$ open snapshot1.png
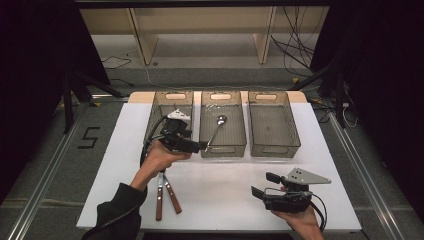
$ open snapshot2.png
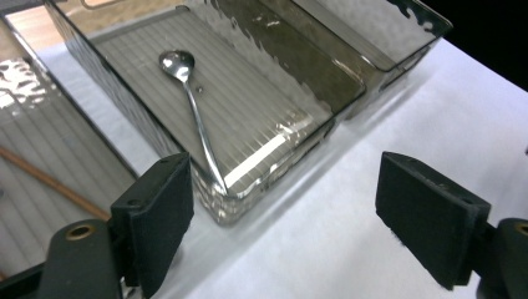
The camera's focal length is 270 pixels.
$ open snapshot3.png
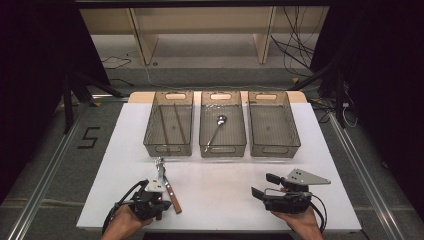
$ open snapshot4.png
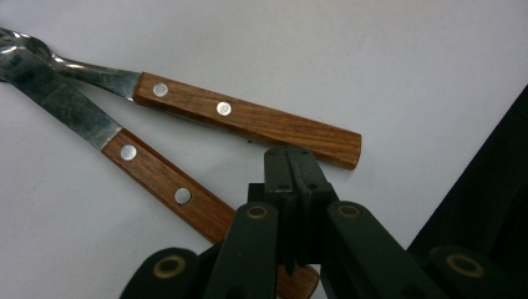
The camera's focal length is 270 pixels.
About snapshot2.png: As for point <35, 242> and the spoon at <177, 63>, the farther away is the spoon at <177, 63>.
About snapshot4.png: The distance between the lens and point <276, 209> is 6.8 cm.
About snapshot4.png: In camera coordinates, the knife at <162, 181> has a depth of 10.5 cm.
